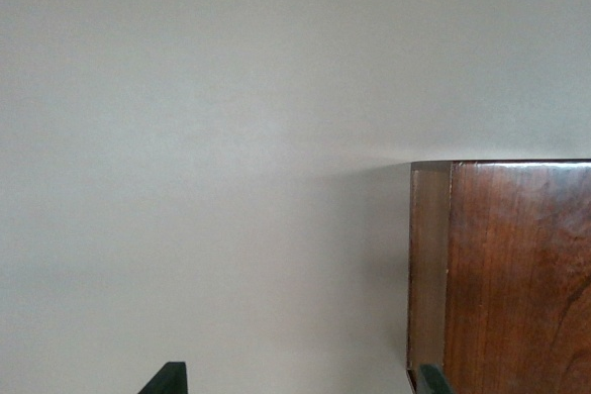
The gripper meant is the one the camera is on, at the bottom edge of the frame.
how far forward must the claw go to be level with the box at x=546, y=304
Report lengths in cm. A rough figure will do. 25 cm
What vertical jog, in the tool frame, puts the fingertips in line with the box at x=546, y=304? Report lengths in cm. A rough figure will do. down 3 cm
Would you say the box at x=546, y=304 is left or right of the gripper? right
